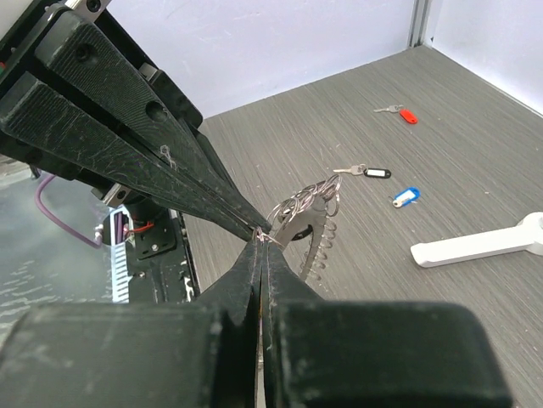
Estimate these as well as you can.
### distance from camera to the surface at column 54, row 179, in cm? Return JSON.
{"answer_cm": 75}

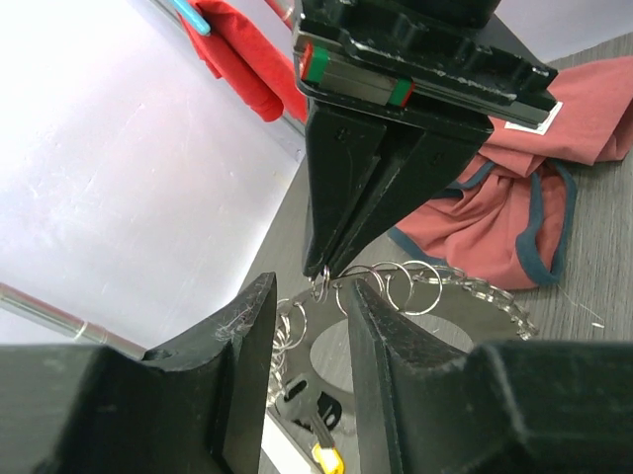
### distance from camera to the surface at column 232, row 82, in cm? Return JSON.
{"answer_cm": 40}

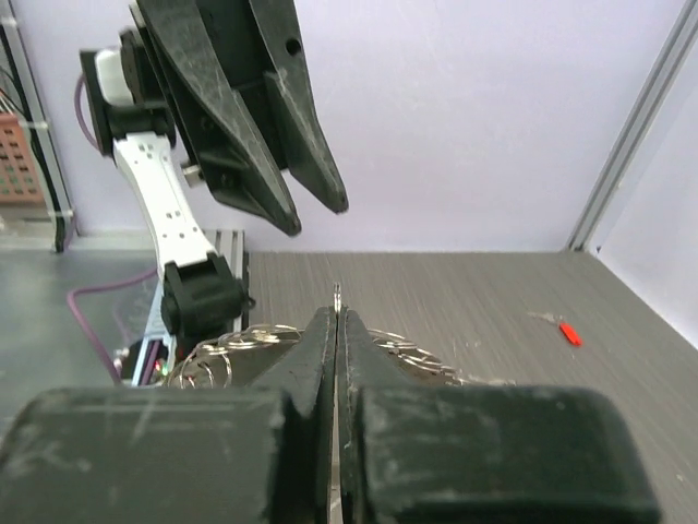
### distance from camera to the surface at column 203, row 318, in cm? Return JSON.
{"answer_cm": 45}

